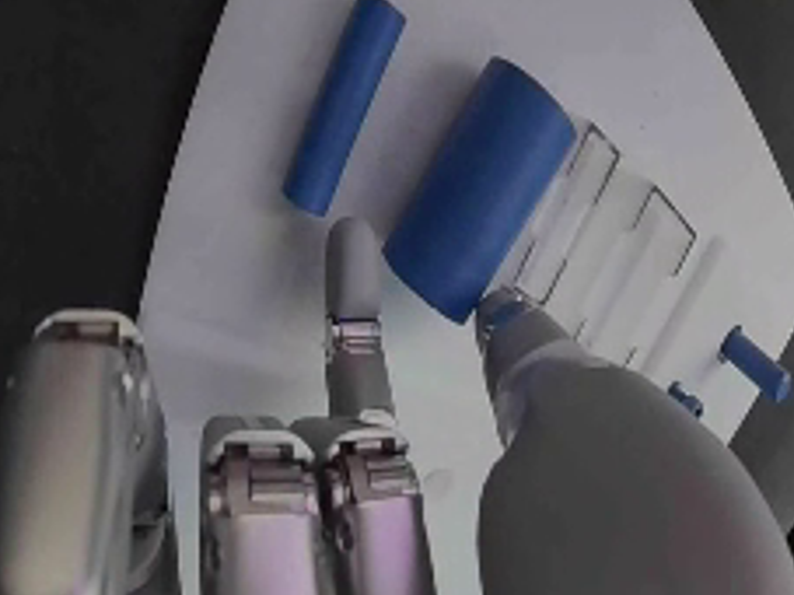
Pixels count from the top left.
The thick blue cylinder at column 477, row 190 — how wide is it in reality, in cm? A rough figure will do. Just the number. 3
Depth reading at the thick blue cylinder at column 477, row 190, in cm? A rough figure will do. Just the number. 13
